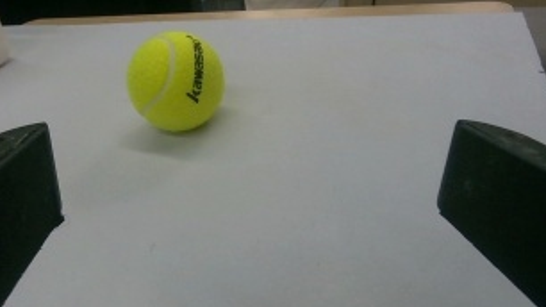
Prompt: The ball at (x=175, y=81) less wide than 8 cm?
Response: Yes

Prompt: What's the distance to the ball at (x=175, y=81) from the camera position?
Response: 0.236 m

